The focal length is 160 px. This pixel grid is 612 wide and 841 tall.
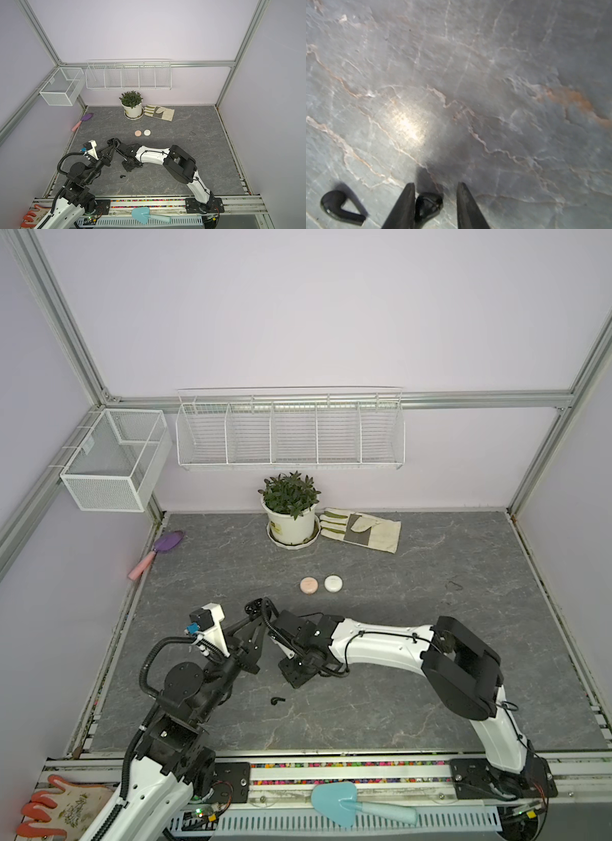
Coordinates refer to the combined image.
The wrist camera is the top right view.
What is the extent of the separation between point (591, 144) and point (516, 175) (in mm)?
39

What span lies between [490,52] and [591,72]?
1.85 inches

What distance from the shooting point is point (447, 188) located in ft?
0.33

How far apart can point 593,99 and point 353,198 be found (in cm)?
15.5

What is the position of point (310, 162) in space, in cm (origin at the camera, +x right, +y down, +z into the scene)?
(-10.9, 3.4, 10.3)

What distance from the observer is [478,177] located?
9.9cm

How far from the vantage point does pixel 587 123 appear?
3.51 inches

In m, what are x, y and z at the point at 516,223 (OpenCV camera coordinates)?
(0.033, 0.060, 0.105)

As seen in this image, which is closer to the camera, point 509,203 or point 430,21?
point 430,21

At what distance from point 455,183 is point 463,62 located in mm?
68

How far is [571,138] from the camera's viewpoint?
91 mm

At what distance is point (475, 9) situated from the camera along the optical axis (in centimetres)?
7.7

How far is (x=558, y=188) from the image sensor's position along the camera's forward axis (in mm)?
98

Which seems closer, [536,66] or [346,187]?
[536,66]

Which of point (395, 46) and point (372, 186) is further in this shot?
point (372, 186)

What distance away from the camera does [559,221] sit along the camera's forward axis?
10.3 cm

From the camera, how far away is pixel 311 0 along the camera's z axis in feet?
0.25
